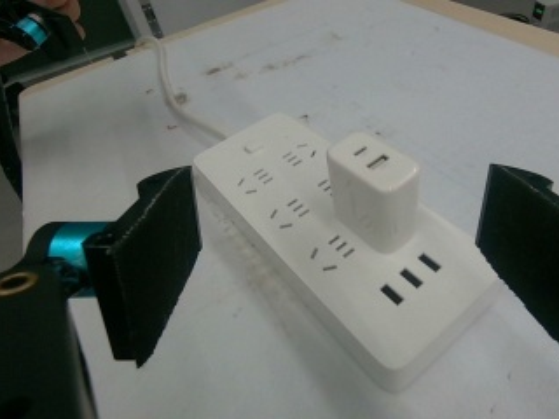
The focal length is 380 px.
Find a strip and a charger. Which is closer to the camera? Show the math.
Strip: pixel (297, 254), depth ≈ 21.7 cm
Charger: pixel (374, 187), depth ≈ 17.9 cm
Depths: 17.9 < 21.7
Closer to the camera: charger
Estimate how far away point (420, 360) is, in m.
0.175
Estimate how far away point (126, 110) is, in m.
0.424
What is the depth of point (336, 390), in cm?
19.1
